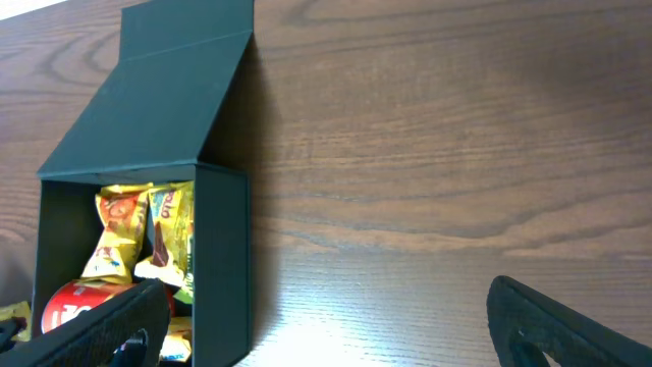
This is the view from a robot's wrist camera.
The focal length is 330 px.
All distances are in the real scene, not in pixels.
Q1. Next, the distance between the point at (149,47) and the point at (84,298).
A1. 30.0 centimetres

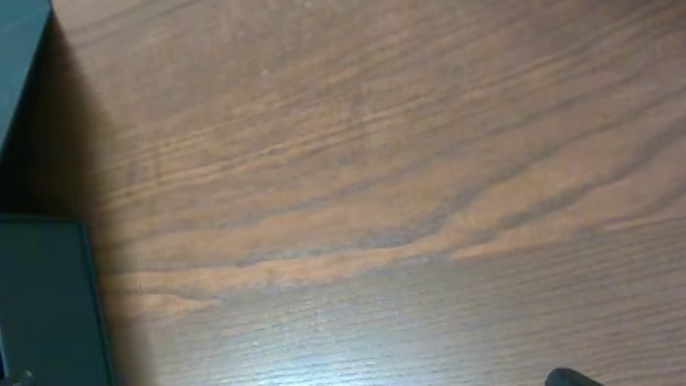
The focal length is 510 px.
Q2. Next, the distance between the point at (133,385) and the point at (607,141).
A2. 31.7 centimetres

